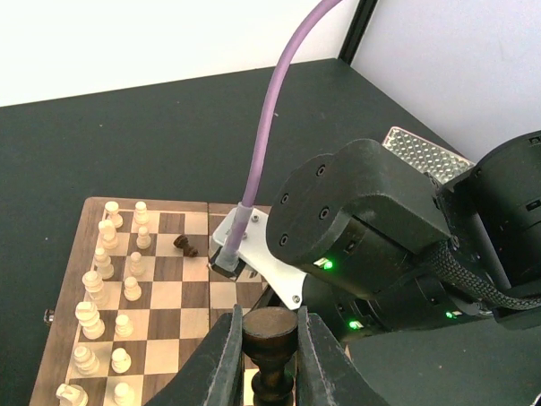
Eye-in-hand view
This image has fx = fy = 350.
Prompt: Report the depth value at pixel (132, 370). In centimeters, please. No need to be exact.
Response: About 30 cm

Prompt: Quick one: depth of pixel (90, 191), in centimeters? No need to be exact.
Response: About 45 cm

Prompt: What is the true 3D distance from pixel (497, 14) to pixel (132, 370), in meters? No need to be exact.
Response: About 0.80 m

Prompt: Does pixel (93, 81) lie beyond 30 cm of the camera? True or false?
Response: True

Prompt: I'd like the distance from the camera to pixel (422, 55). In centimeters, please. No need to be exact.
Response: About 77 cm

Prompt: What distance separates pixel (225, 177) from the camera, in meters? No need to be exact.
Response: About 0.52 m

